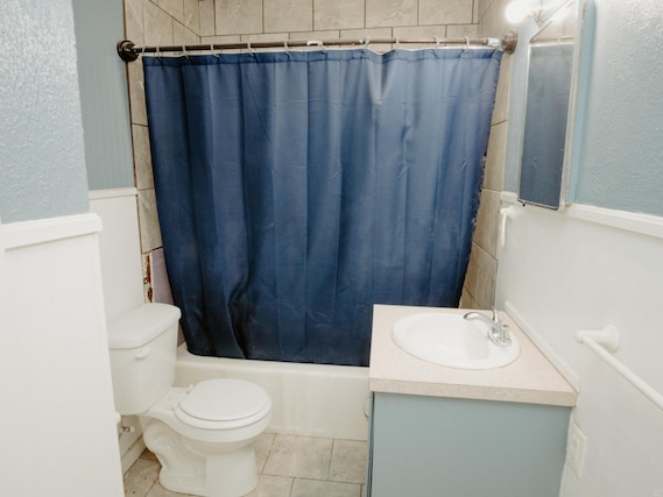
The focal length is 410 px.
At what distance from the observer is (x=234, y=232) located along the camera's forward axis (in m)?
2.00

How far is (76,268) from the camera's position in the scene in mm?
880

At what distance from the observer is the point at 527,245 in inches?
57.4

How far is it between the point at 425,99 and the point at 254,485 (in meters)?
1.85

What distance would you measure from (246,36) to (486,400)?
2357 millimetres

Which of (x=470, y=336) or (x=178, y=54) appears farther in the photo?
(x=178, y=54)

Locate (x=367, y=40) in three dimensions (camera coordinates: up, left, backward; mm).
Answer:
(890, -153, -1751)

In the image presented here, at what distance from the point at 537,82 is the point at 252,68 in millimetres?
1177

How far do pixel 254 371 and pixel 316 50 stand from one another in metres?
1.57

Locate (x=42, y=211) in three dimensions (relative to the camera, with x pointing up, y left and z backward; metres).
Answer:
(0.07, 0.58, -0.79)

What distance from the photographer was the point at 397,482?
1203mm

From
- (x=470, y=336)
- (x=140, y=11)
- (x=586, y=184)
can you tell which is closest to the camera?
(x=586, y=184)

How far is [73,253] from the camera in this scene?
872 mm

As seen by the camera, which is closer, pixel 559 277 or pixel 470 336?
pixel 559 277

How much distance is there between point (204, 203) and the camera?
199 centimetres

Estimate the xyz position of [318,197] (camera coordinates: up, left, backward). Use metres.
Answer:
(0.24, 0.06, -1.93)

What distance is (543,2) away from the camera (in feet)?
4.37

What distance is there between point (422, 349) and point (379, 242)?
0.61 meters

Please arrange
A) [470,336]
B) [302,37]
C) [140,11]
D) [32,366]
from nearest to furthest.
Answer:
[32,366]
[470,336]
[140,11]
[302,37]

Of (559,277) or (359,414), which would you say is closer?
(559,277)

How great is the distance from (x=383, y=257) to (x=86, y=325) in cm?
132

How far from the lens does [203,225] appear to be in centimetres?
201

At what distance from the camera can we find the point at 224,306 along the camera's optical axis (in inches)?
81.8
